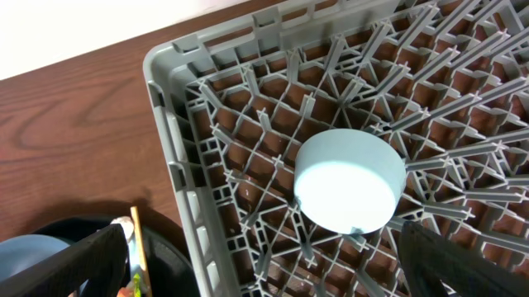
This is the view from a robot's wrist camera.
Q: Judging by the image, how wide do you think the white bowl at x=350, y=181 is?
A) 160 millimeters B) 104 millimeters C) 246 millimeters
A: B
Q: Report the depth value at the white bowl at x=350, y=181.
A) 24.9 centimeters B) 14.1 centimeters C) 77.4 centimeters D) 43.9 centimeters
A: A
